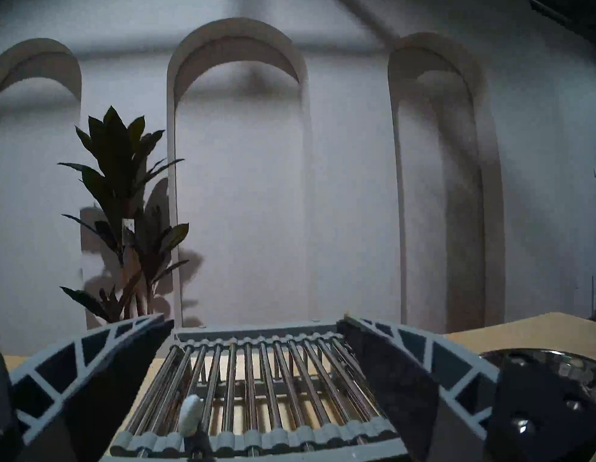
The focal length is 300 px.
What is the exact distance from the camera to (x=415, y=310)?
1985mm

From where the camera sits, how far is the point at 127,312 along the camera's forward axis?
4.296 ft

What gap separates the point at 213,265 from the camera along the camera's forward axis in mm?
1721

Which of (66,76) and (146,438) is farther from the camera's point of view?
(66,76)

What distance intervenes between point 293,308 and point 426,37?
2.00 m

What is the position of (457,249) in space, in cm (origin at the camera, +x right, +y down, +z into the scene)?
(111.0, 12.5, 205.7)

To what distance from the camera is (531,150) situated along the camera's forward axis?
1983 millimetres

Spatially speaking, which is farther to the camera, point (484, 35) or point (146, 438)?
point (484, 35)

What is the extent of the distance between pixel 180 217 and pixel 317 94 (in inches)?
42.25

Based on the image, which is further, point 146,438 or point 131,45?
point 131,45

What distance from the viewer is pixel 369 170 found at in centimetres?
172.8

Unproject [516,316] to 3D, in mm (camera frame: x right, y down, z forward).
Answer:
(1511, 579, 1927)

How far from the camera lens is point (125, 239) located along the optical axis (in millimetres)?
1296

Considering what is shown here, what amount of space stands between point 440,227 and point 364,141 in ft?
2.71

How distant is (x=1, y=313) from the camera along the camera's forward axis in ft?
4.67

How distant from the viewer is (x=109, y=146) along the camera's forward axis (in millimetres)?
1146

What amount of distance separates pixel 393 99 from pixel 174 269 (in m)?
1.78

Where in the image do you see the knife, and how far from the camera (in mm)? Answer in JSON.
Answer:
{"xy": [190, 418], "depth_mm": 137}
